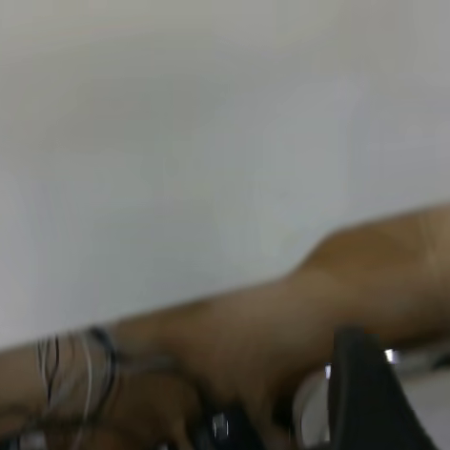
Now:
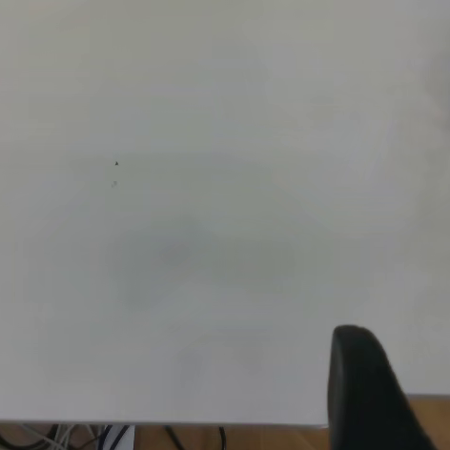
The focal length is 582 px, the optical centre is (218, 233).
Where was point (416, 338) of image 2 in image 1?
[355, 163]
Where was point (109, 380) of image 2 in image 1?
[50, 291]
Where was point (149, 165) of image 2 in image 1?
[14, 32]
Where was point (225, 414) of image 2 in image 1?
[179, 292]
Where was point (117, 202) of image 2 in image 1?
out of view
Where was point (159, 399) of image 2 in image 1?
[108, 296]
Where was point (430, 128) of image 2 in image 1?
out of view
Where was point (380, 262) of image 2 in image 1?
[306, 87]
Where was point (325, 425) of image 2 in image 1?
[280, 275]
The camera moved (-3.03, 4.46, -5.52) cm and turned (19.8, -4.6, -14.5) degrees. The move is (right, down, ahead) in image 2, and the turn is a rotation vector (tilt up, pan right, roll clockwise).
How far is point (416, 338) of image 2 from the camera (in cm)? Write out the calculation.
In image 1: (355, 163)
Lens distortion: small
Corrected for the turn = (355, 163) rotated by (-19.8, 4.6, 14.5) degrees = (398, 411)
Parallax in y = 411 - 338 = 73 px
Pixels from centre = 411 - 233 = 178 px
Depth = (focal length * move down - pixels from centre * move ahead) / parallax = (582 * 4.46 - 178 * (-5.52)) / 73 = (2595.72 - (-982.56)) / 73 = 3578.28 / 73 = 49.0 cm
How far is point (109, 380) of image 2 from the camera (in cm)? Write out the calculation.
In image 1: (50, 291)
Lens distortion: small
Corrected for the turn = (50, 291) rotated by (-19.8, 4.6, 14.5) degrees = (51, 461)
Parallax in y = 461 - 380 = 81 px
Pixels from centre = 461 - 233 = 228 px
Depth = (focal length * move down - pixels from centre * move ahead) / parallax = (582 * 4.46 - 228 * (-5.52)) / 81 = (2595.72 - (-1258.56)) / 81 = 3854.28 / 81 = 47.6 cm
